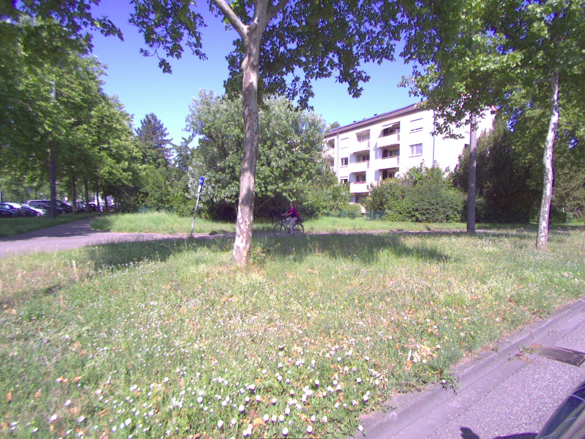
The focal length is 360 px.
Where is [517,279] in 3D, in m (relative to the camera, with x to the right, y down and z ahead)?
(4.48, 1.15, 7.28)

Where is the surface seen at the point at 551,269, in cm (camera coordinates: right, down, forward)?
(578, 106, 817)

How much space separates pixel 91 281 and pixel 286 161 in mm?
18274

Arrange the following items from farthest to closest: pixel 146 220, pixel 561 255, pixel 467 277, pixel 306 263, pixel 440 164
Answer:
pixel 440 164 > pixel 146 220 > pixel 561 255 > pixel 306 263 > pixel 467 277

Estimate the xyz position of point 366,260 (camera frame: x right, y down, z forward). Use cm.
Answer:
(172, 91, 844)

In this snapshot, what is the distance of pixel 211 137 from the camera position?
883 inches

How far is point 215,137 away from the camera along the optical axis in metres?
22.5

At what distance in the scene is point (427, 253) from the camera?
10.1m

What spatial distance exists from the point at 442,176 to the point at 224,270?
32.0m

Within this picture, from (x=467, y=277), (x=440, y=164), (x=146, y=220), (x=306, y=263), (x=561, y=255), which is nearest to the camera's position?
(x=467, y=277)

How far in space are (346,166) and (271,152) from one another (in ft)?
103

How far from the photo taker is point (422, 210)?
30922mm

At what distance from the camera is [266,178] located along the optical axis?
24.2 metres

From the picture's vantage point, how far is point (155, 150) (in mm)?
64167

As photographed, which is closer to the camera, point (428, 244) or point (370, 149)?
point (428, 244)

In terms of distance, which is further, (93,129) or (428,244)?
(93,129)

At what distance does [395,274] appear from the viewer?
24.0 ft

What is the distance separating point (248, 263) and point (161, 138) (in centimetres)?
6483

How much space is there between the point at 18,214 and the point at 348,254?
117 feet

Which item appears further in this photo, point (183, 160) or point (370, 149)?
point (370, 149)

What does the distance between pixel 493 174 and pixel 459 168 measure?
3.53m

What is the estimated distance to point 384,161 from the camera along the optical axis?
45471mm

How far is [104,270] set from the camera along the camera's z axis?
7684 millimetres
